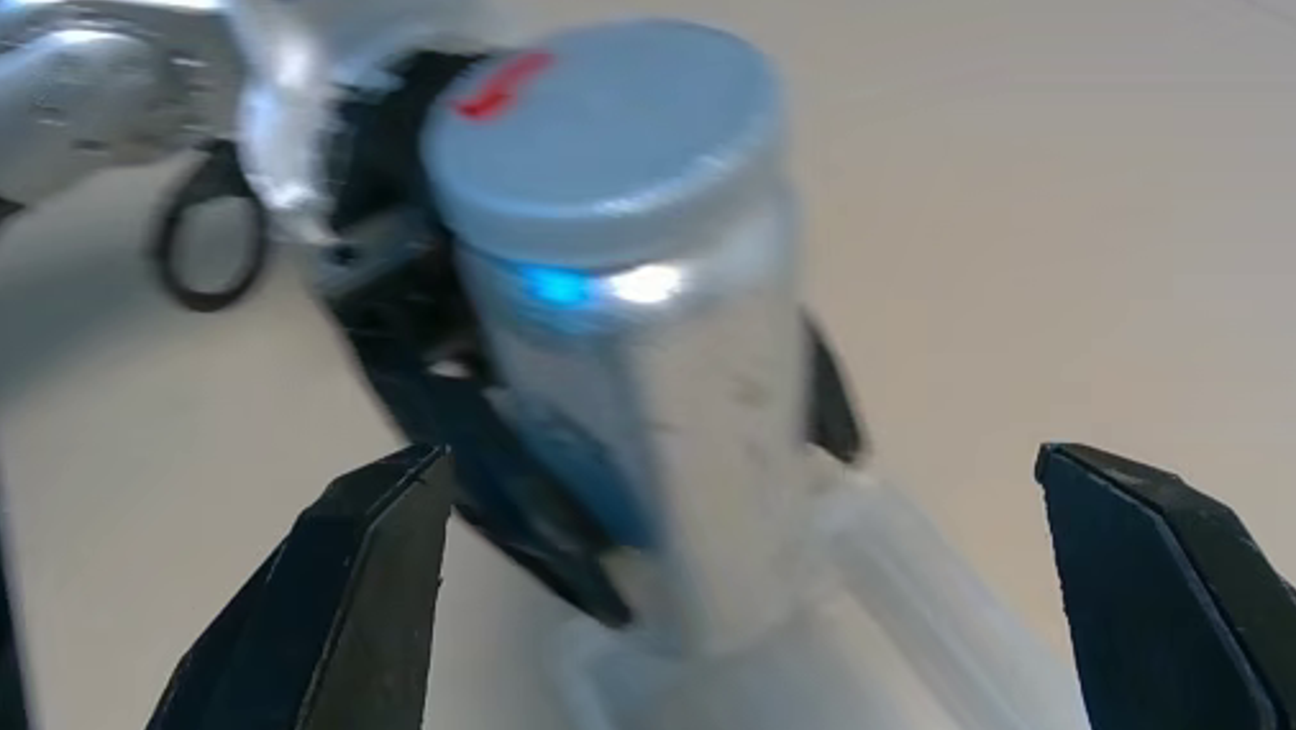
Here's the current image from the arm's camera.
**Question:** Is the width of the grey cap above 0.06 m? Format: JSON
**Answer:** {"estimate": false}

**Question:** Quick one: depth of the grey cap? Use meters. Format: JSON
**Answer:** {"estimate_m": 0.134}

